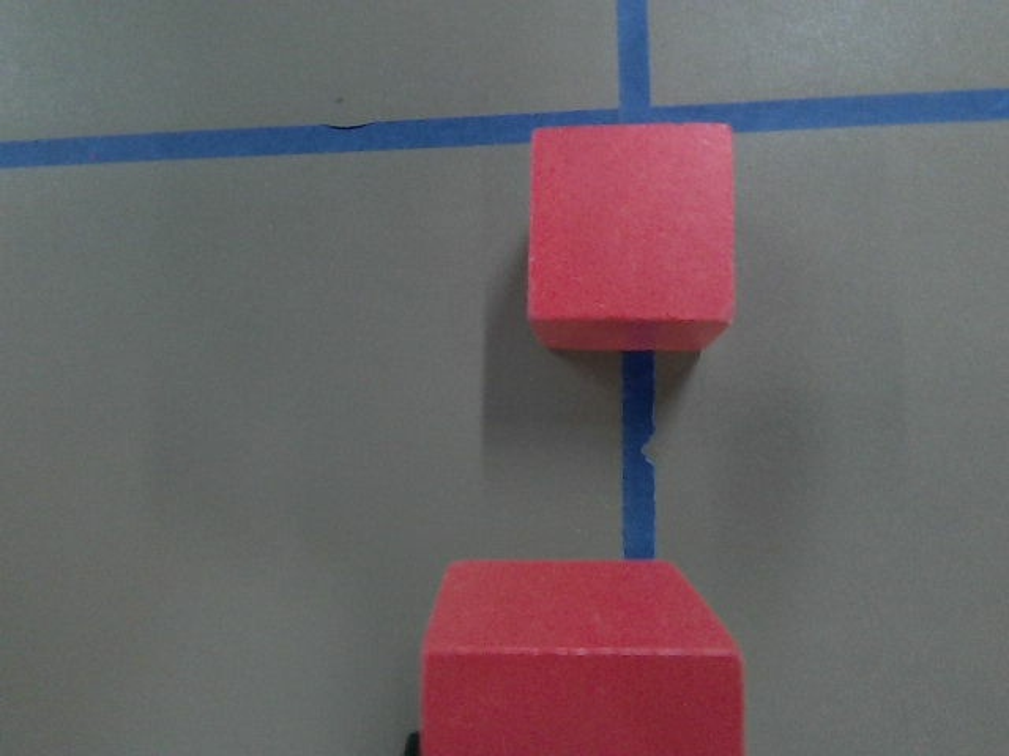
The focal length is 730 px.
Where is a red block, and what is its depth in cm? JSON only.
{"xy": [555, 657], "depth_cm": 13.3}
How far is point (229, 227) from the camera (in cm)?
24.6
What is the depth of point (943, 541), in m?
0.208
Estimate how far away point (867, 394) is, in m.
0.214
